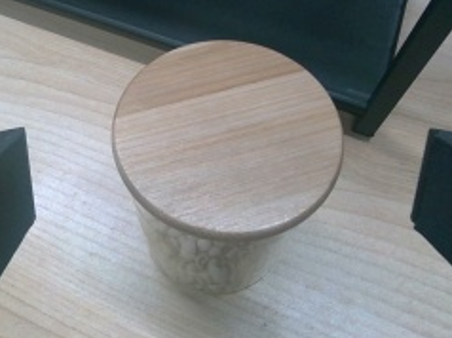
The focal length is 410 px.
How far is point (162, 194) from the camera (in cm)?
10.5
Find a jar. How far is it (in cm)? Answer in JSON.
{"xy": [226, 164], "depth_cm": 11.0}
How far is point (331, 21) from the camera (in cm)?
24.4
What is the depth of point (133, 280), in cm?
17.3
